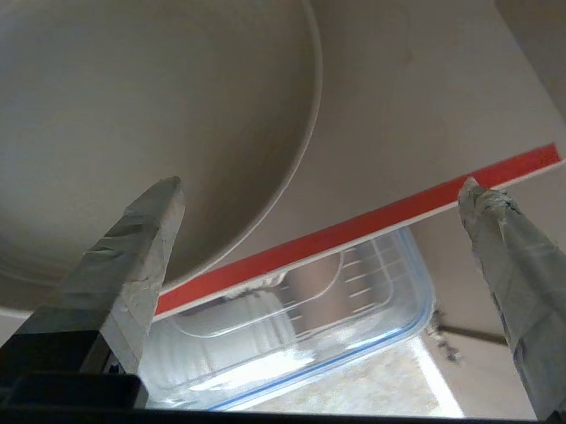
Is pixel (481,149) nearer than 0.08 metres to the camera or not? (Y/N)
N.

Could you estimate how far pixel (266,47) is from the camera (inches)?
Approximately 7.3 inches.

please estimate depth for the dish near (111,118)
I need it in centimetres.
Approximately 19.8 centimetres.

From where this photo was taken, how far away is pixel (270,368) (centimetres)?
Approximately 34.7 centimetres.

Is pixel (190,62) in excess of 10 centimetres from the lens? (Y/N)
Y.

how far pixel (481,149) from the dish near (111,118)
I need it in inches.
Approximately 7.2 inches.

